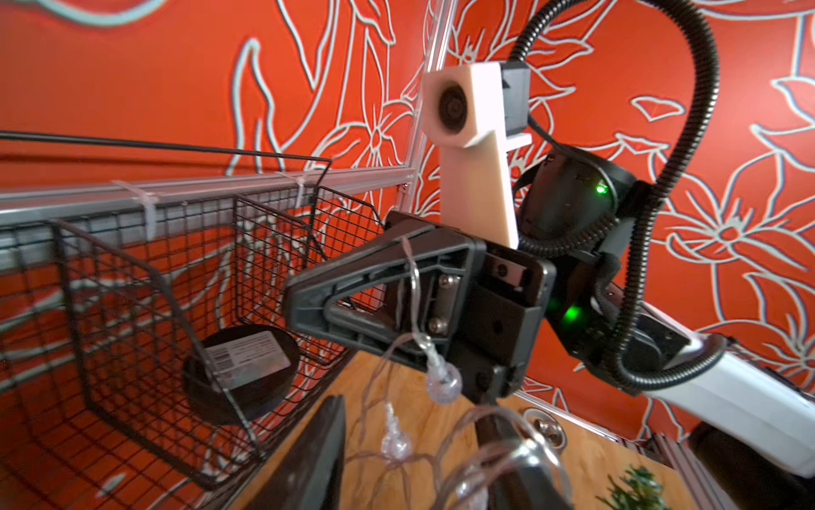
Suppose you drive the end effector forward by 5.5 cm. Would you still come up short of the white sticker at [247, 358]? yes
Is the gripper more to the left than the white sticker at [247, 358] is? no
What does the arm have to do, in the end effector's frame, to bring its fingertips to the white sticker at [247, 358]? 13.3 cm left, 9.2 cm down, 10.6 cm forward
